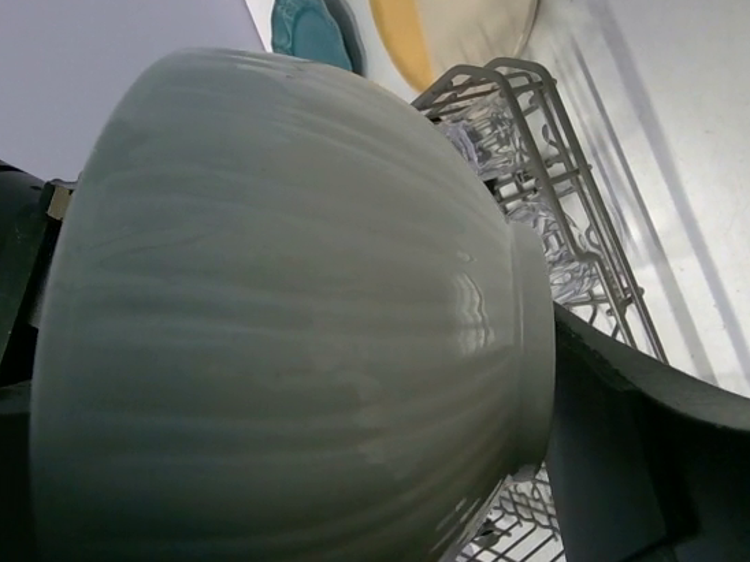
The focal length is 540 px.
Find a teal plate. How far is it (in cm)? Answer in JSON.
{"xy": [309, 21], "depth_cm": 63.1}
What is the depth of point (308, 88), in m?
0.084
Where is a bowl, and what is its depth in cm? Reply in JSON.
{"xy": [277, 317], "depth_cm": 6.5}
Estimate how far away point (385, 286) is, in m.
0.073
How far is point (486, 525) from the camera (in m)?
0.653
